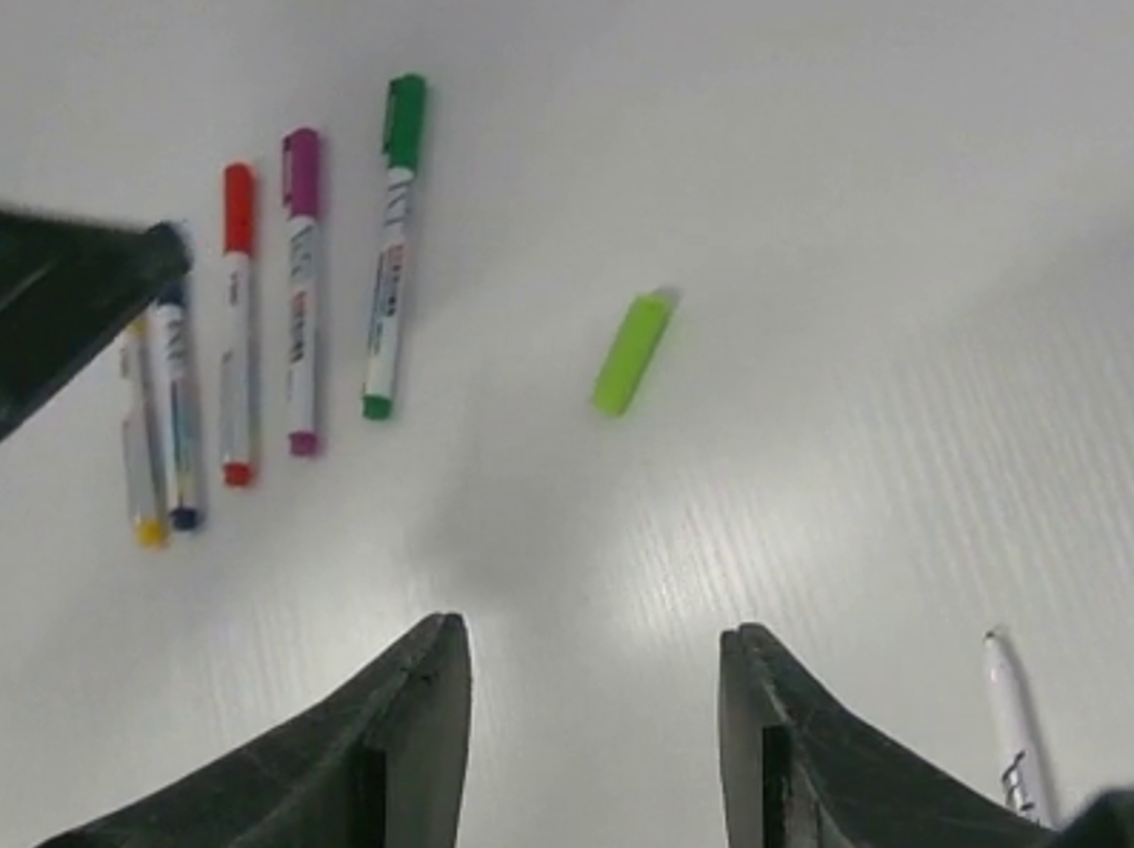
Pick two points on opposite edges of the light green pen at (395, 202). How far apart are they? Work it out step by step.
Actual size: about 13.9 cm
Edges: (374, 419), (408, 75)
Size in the image = sqrt((408 - 374)^2 + (419 - 75)^2) = 346 px
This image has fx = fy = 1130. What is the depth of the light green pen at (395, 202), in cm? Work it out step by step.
Distance from the camera = focal length * actual size / size in the image = 1130 * 13.9 / 346 = 45.4 cm
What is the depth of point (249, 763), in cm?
9.3
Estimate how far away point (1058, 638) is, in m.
0.304
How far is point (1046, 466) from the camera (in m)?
0.315
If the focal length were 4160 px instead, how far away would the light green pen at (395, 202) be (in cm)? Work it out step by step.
Distance from the camera = focal length * actual size / size in the image = 4160 * 13.9 / 346 = 167.1 cm
